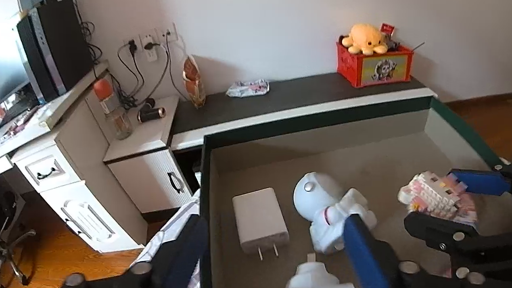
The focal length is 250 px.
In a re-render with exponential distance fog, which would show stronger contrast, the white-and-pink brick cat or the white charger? the white-and-pink brick cat
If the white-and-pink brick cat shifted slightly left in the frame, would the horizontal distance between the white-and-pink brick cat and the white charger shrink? yes
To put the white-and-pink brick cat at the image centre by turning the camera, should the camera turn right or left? right
